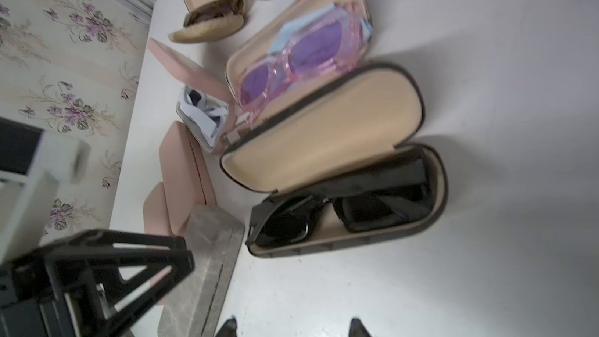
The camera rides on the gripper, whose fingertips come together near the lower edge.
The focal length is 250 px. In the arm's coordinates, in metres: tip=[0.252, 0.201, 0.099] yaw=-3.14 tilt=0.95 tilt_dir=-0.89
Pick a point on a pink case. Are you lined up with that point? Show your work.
Pink case: at (187, 189)
Going straight down, the gripper lands at: (381, 299)
Error right in the picture ≈ -0.223 m
Error up in the picture ≈ 0.100 m
Picture right, in the arm's axes = (cos(yaw), sin(yaw)) = (cos(-3.14), sin(-3.14)) = (-1.000, -0.002)
Picture up, in the arm's axes = (-sin(yaw), cos(yaw)) = (0.002, -1.000)
Move = error right × picture right + error up × picture up = -0.223 × (-1.000, -0.002) + 0.100 × (0.002, -1.000) = (0.223, -0.100) m
Goal = tip + move = (0.252, 0.201) + (0.223, -0.100) = (0.475, 0.101) m
Length of the move = √(0.223² + (-0.100)²) = 0.244 m
Lined up (within 0.02 m)? 0.244 ≥ 0.02, so no
